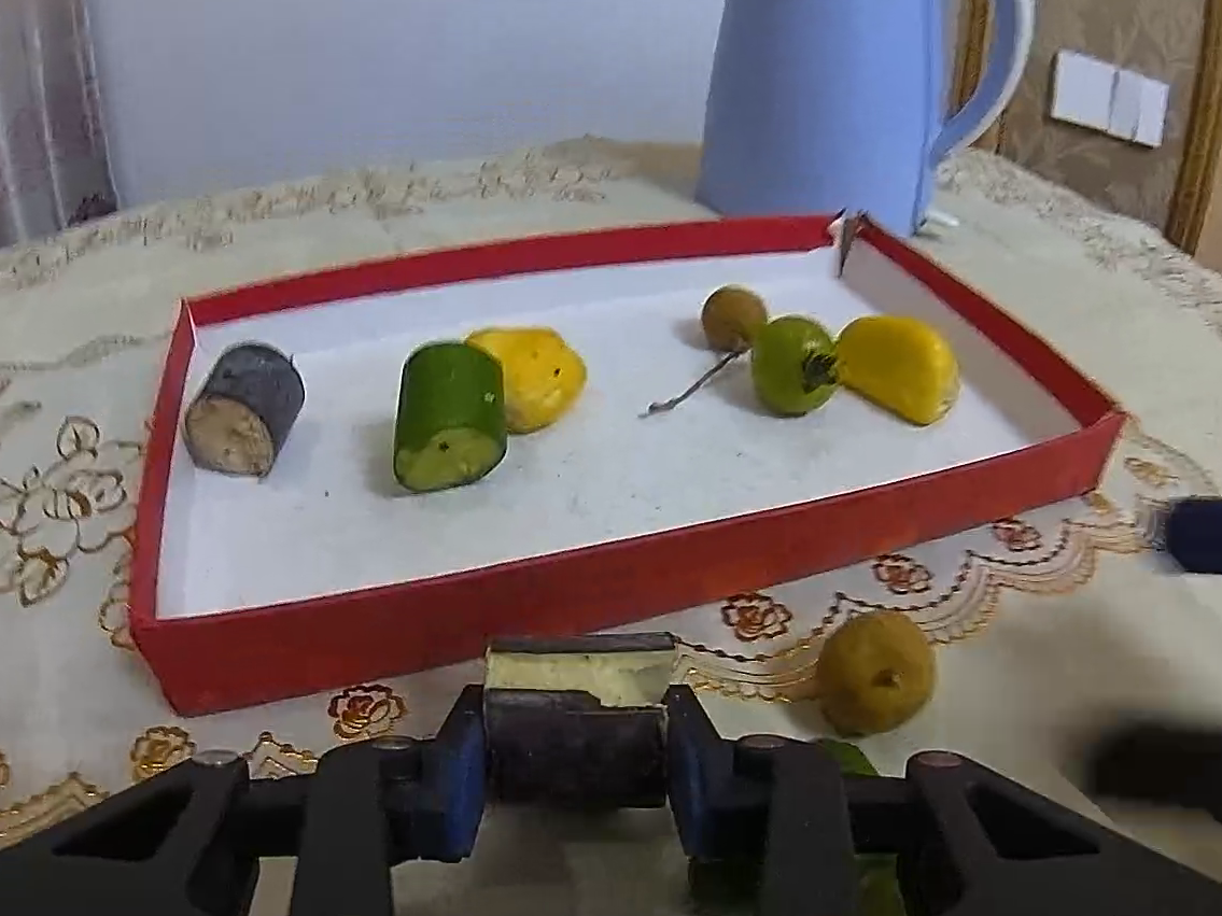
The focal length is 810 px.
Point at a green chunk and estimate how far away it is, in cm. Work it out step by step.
Location: (449, 439)
Edges: (450, 341), (450, 487)
Apparent size = 487 − 341 = 146 px
True size ≈ 4.3 cm
Depth = focal length × true size / apparent size = 810 × 4.3 / 146 = 23.9 cm
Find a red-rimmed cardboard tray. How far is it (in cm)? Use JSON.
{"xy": [651, 507], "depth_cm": 24.5}
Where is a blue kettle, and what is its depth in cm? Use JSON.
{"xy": [831, 74], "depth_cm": 40.2}
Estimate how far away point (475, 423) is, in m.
0.23
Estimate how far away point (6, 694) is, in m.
0.18
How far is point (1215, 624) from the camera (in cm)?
20.8
